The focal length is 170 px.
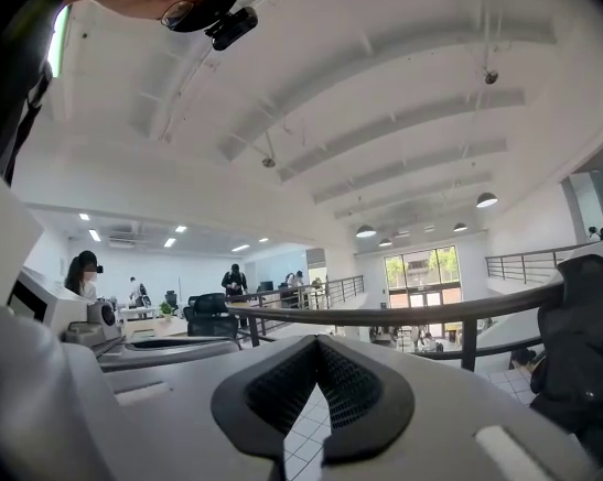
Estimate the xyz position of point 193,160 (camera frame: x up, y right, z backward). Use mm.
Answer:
(1383, -1857, -2492)

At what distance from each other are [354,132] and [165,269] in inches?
270.92

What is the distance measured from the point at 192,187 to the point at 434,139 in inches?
185.86

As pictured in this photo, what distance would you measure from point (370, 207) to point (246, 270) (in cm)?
489.0

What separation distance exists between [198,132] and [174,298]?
5.67 meters

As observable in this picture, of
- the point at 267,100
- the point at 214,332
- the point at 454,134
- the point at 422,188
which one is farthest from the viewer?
the point at 422,188

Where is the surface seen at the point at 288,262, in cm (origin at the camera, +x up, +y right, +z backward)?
(-71.9, -43.8, -540.7)

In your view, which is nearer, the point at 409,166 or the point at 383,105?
the point at 383,105

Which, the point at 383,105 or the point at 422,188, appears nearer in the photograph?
the point at 383,105

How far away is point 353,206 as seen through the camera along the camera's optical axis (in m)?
5.34

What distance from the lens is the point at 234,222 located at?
9.892 ft

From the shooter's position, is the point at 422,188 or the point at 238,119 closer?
the point at 238,119

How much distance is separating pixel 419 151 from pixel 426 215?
2528mm

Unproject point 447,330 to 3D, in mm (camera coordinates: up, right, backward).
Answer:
(-3006, 4845, -3917)

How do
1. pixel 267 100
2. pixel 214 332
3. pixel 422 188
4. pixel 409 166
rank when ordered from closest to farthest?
pixel 214 332 < pixel 267 100 < pixel 409 166 < pixel 422 188

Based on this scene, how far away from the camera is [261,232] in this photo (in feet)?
11.42

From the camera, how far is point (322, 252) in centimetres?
525.8

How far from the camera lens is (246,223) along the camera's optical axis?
10.535 ft

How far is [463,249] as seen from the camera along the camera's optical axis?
4038mm

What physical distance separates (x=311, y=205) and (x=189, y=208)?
10.871ft

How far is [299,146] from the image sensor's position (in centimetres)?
307.4

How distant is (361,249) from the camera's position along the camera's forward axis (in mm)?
6004

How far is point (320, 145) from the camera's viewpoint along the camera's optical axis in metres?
3.07
